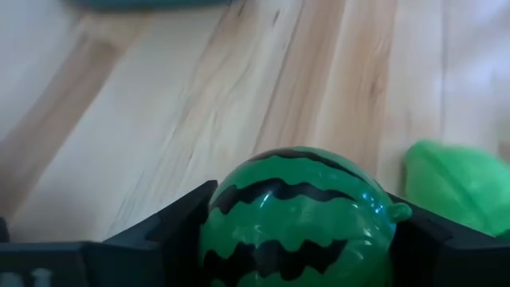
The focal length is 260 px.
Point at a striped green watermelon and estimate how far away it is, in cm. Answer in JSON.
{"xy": [298, 228], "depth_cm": 6.4}
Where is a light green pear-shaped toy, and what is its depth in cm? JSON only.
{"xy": [457, 178], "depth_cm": 12.0}
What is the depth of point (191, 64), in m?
0.170
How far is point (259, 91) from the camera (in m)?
0.170
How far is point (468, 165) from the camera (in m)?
0.122
